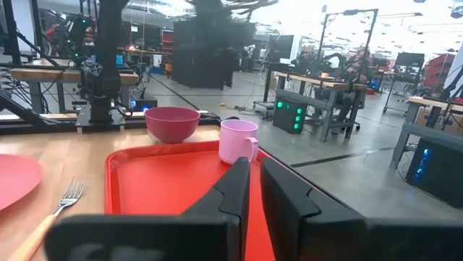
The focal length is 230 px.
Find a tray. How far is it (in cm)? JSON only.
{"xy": [160, 177], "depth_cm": 46.8}
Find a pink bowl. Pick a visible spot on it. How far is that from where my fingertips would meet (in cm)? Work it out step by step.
Where the fingertips would meet: pixel (253, 169), depth ≈ 10.9 cm
Pink bowl: pixel (172, 122), depth ≈ 60.1 cm
Ahead = object depth - fingertip depth = 60.1 - 10.9 = 49.2 cm
Right of the fingertips ≈ -16.1 cm
Down from the fingertips ≈ -3.7 cm
Distance = √(ahead² + right² + down²) = √(49.2² + (-16.1)² + (-3.7)²) = 51.9 cm
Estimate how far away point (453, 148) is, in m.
2.277
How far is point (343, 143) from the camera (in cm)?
354.3
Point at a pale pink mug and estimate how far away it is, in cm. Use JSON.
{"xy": [239, 145], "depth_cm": 52.9}
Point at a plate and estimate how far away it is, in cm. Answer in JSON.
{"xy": [22, 170], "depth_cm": 42.9}
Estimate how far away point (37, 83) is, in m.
1.838
